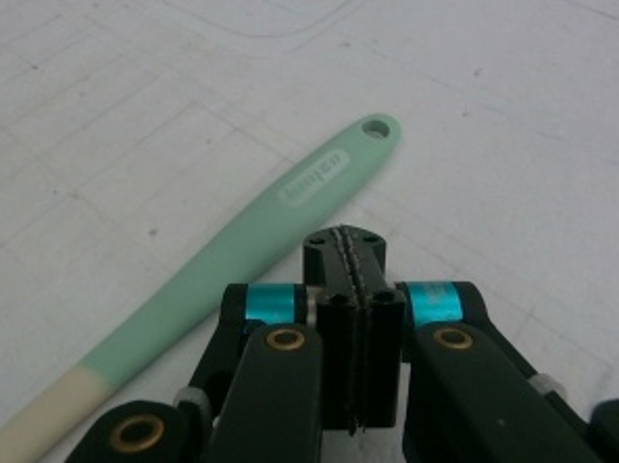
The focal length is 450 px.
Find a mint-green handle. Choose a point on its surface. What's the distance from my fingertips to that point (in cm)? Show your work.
Where the fingertips would meet: at (329, 276), depth ≈ 11.2 cm
Mint-green handle: at (299, 203), depth ≈ 12.1 cm
Forward = object depth - fingertip depth = 12.1 - 11.2 = 0.9 cm
Right of the fingertips ≈ -0.7 cm
Down from the fingertips ≈ -1.9 cm
Distance = √(forward² + right² + down²) = √(0.9² + (-0.7)² + (-1.9)²) = 2.2 cm
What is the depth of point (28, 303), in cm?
11.1
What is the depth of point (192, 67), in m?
0.157
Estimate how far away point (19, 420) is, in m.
0.097
